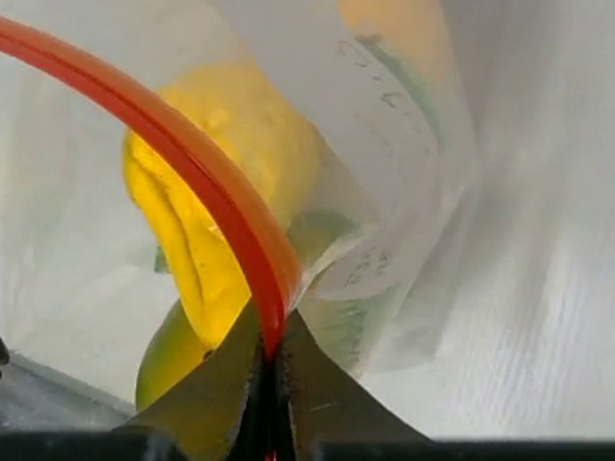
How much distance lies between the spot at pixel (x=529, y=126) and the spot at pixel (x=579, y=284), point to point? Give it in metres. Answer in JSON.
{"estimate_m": 0.079}
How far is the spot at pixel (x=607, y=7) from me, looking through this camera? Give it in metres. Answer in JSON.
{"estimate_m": 0.312}
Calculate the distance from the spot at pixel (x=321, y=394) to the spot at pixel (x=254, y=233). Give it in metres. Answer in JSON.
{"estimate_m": 0.039}
